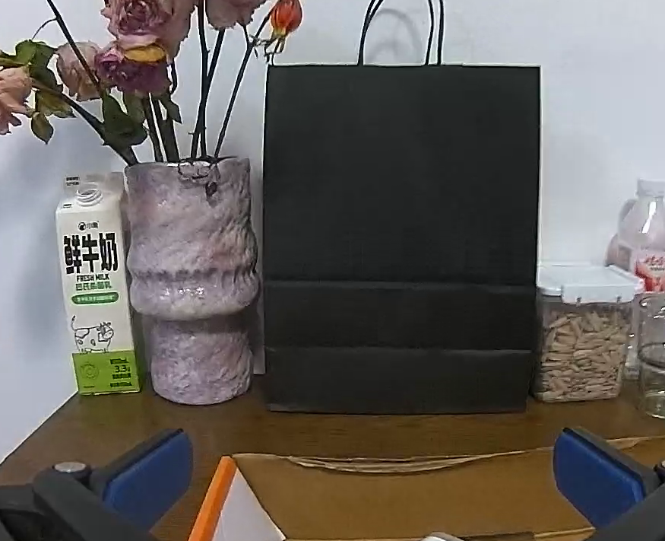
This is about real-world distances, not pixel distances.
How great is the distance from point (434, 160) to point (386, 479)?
11.30 inches

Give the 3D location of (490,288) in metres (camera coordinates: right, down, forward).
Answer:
(0.144, 0.016, 0.504)

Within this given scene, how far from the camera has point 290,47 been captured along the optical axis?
585 mm

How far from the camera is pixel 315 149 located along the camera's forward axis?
504 millimetres

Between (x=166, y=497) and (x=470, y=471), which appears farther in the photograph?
(x=470, y=471)

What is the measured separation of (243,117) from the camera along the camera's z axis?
1.959 feet

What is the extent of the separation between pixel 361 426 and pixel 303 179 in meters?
0.232

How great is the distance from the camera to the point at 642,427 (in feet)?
1.530

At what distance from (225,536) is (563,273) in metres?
0.436

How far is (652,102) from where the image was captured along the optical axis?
0.560m

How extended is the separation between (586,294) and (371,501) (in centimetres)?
30.1

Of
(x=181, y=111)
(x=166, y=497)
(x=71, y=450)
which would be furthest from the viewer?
(x=181, y=111)

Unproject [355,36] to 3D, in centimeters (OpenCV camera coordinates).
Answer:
(2.2, -25.2, 57.7)

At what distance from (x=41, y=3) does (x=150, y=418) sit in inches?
20.58

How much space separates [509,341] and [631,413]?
0.152 meters

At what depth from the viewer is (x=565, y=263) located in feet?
1.986

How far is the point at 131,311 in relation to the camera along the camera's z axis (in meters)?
0.567

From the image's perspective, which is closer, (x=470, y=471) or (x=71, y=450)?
(x=470, y=471)

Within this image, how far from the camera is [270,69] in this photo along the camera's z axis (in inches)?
19.63

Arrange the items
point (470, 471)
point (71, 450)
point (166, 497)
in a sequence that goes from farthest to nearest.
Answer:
1. point (71, 450)
2. point (470, 471)
3. point (166, 497)

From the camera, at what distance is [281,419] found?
0.529 metres

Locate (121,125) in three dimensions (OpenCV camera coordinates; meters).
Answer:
(-0.199, -0.136, 0.498)

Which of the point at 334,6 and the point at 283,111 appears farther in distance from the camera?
the point at 334,6
